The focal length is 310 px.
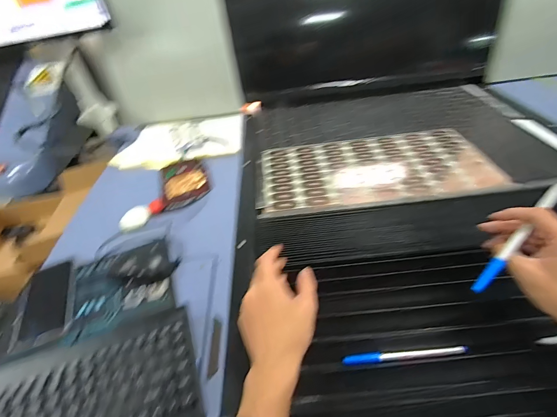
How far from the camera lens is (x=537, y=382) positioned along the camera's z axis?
34.6 cm

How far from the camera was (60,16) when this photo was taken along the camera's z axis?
730 millimetres

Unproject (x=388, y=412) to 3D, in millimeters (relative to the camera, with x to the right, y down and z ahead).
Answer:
(131, 244, 365)

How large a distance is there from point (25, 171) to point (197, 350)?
1.378m

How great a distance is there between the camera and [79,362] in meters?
0.383

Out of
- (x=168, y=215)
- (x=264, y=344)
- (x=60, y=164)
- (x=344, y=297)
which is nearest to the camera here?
(x=264, y=344)

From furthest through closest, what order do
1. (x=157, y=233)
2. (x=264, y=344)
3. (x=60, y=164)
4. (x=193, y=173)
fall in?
1. (x=60, y=164)
2. (x=193, y=173)
3. (x=157, y=233)
4. (x=264, y=344)

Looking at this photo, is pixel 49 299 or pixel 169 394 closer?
pixel 169 394

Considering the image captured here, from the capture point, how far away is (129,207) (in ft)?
2.265

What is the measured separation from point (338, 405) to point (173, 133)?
2.694 feet

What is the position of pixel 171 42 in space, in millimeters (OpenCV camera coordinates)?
(-321, -496, 913)

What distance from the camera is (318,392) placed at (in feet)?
1.232

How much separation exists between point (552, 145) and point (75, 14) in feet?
3.854

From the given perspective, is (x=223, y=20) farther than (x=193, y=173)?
Yes

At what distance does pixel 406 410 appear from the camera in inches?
14.39

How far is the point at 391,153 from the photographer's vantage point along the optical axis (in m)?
0.731

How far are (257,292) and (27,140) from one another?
1.409m

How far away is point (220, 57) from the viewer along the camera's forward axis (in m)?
0.931

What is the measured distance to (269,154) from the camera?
0.794 m

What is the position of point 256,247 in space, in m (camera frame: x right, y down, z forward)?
(-0.038, 0.070, 0.540)

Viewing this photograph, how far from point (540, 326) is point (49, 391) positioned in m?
0.614

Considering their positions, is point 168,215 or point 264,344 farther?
point 168,215
